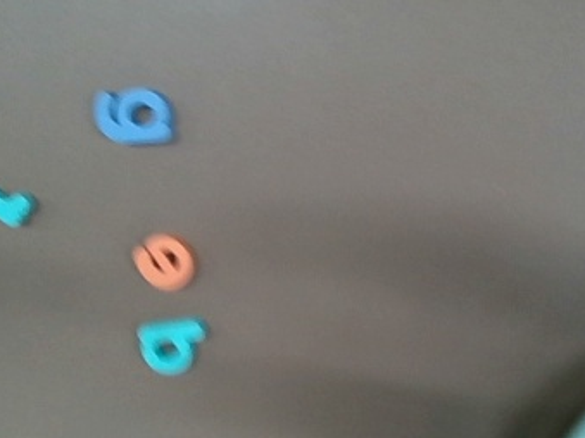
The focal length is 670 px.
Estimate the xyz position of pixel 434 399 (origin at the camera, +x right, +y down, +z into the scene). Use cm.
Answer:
(7.3, 9.2, 33.3)

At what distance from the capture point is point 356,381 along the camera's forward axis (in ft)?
1.100

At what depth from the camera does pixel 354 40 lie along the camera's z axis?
304mm

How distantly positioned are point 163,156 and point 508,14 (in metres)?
0.169

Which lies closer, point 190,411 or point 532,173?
point 532,173

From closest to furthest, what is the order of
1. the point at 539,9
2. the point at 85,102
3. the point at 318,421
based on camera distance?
the point at 539,9 < the point at 85,102 < the point at 318,421

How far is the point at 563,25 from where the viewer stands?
0.296 meters

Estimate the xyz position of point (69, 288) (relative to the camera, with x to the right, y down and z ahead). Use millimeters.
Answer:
(-110, 35, 336)

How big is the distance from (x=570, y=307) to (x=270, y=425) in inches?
6.43

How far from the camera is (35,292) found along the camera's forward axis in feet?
1.109

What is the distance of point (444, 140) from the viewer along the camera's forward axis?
309 millimetres

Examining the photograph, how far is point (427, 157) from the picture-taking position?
0.311m

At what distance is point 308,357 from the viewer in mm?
335

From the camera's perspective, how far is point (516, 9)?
0.296m

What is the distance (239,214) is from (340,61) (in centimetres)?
8.6

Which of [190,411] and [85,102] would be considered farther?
[190,411]

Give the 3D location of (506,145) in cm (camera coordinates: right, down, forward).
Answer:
(9.9, -3.4, 30.7)

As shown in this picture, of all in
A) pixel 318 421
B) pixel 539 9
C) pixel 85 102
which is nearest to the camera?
pixel 539 9

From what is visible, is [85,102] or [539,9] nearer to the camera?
[539,9]

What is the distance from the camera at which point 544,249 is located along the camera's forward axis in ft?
1.032

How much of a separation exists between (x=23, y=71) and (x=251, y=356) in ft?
0.564

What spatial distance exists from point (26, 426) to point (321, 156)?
0.212 metres

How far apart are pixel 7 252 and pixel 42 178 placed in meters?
0.042
